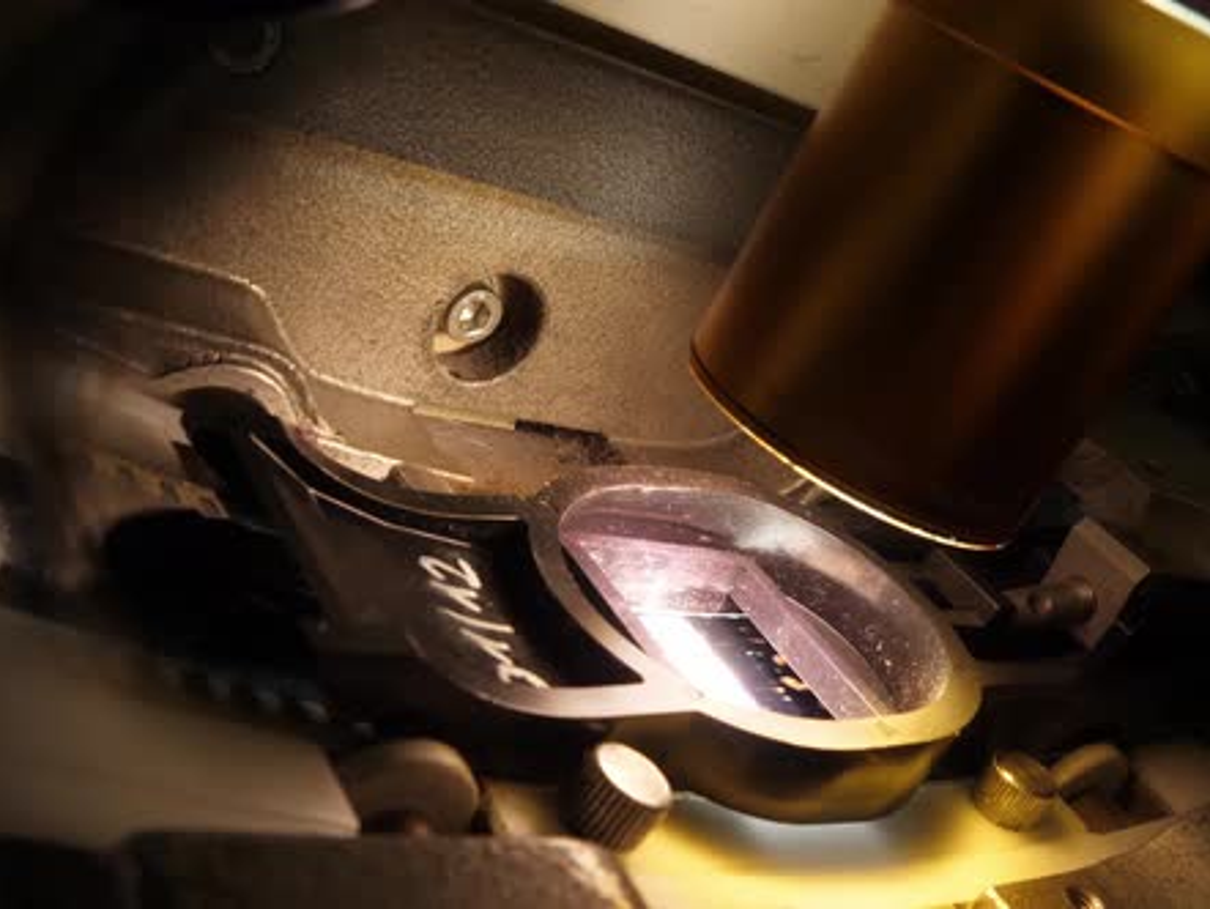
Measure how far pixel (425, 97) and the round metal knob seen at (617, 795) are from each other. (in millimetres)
Approximately 66 mm.
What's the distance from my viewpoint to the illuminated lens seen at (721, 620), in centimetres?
Approximately 19.0 cm.
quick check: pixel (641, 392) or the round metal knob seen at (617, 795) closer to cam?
The round metal knob seen at (617, 795).
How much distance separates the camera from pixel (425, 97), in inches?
Approximately 7.4 in.
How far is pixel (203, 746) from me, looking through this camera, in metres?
Approximately 0.144 m.
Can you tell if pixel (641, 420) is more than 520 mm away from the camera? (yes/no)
No.
